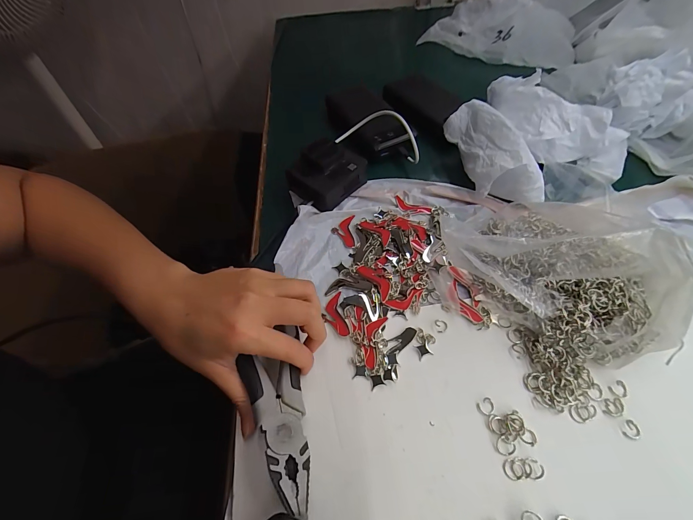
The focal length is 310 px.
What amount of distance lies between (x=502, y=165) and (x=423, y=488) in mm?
292

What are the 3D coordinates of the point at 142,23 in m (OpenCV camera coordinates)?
(-0.534, -0.619, 0.802)

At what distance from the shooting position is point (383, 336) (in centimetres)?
27.6

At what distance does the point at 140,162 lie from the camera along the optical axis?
86.9 centimetres

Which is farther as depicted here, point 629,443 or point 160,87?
point 160,87

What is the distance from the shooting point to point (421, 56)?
24.07 inches

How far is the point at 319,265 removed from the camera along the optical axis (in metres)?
0.325

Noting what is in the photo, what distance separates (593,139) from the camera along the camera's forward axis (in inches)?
13.51

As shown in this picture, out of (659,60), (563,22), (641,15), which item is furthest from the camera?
(563,22)

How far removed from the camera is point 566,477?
0.215 meters

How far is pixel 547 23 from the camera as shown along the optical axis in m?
0.538

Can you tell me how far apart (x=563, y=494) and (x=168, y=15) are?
1.110 meters

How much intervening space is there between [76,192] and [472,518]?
427mm

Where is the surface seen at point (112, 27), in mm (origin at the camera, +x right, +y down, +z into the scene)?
(-641, -638, 840)

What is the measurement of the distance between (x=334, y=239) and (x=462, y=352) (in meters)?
0.171

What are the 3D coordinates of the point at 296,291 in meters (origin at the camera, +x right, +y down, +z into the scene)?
(-0.040, 0.025, 0.244)

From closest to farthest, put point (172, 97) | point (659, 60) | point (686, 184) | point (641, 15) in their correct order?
point (686, 184), point (659, 60), point (641, 15), point (172, 97)

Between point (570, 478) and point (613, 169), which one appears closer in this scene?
point (570, 478)

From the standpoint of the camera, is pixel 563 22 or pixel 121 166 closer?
pixel 563 22

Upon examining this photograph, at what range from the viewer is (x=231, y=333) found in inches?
8.26

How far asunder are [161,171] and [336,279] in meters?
0.817

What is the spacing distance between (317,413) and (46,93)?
1.001 m

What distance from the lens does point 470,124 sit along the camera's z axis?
370 millimetres
